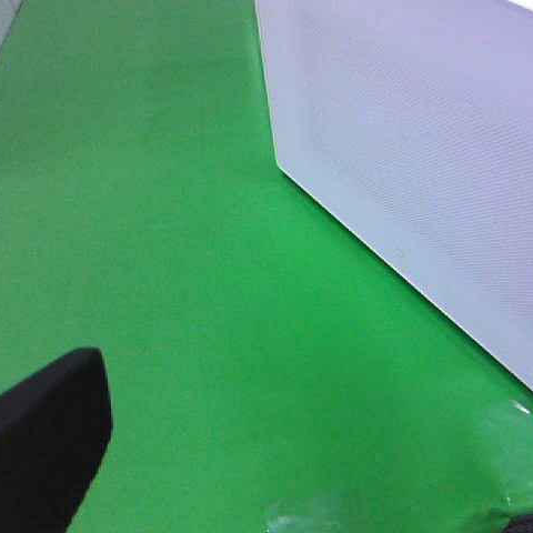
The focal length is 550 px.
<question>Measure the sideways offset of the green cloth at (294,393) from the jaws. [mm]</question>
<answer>Left by 21 mm.</answer>
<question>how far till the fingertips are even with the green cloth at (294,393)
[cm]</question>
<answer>22.8 cm.</answer>
